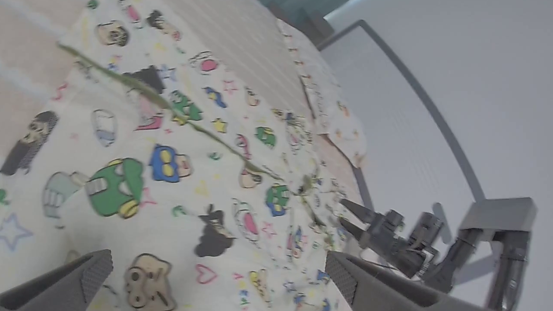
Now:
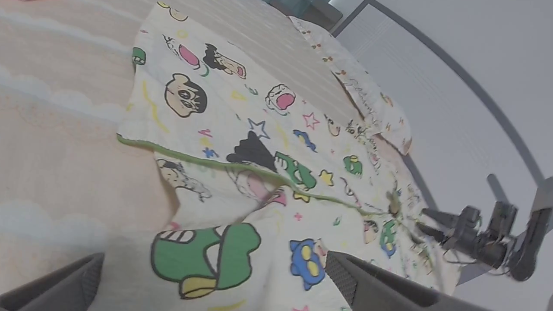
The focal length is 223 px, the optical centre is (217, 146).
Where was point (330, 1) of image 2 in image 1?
[326, 17]
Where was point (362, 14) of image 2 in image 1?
[351, 34]
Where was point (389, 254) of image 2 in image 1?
[274, 213]
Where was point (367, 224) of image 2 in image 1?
[247, 172]
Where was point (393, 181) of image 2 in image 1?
[314, 168]
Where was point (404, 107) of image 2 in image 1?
[365, 124]
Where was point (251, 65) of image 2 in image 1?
[187, 32]
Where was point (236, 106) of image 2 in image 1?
[153, 51]
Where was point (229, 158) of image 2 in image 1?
[126, 74]
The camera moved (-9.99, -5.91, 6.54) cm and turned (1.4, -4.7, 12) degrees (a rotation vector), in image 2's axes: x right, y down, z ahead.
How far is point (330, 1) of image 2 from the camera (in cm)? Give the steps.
Match in image 1: (326, 17)
Lens distortion: too large to triangulate
Depth ≈ 134.0 cm
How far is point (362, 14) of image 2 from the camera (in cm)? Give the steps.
Match in image 1: (351, 34)
Lens distortion: too large to triangulate
Depth ≈ 107.7 cm
